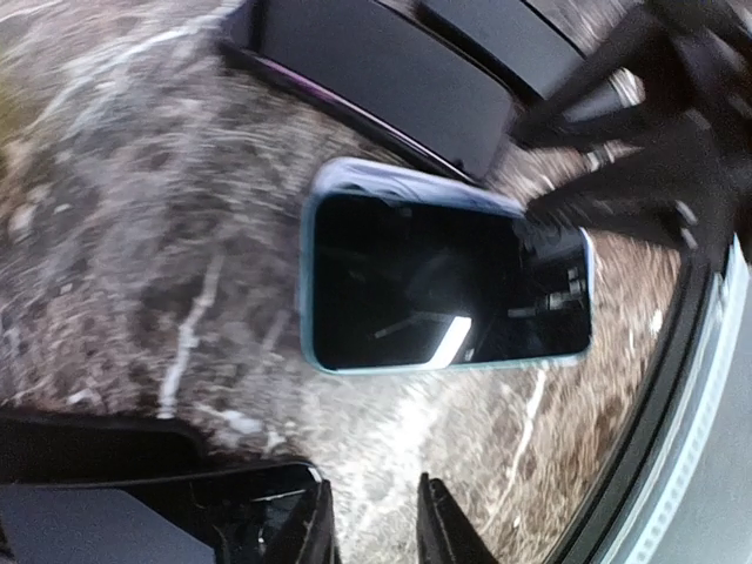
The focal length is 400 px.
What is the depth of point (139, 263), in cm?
14.8
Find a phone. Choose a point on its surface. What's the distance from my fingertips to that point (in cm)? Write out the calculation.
Where the fingertips would meet: pixel (375, 497), depth: about 9.2 cm
Phone: pixel (429, 273), depth: about 16.0 cm
Ahead = object depth - fingertip depth = 16.0 - 9.2 = 6.8 cm
Right of the fingertips: about 2.3 cm
Down from the fingertips: about -5.8 cm
Distance = sqrt(ahead^2 + right^2 + down^2) = sqrt(6.8^2 + 2.3^2 + (-5.8)^2) = 9.2 cm
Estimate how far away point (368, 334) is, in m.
0.149
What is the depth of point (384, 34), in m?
0.177
